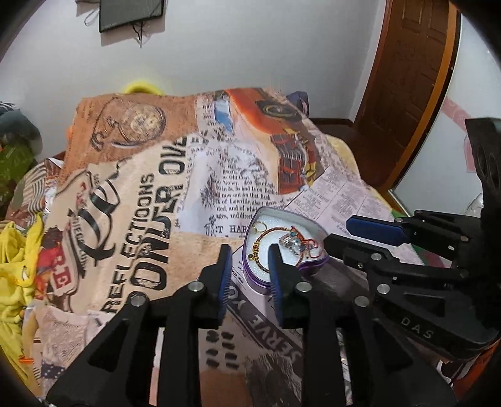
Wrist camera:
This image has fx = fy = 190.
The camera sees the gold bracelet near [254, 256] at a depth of 19.9 centimeters.
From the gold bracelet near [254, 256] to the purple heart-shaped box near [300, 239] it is 5.6 centimeters.
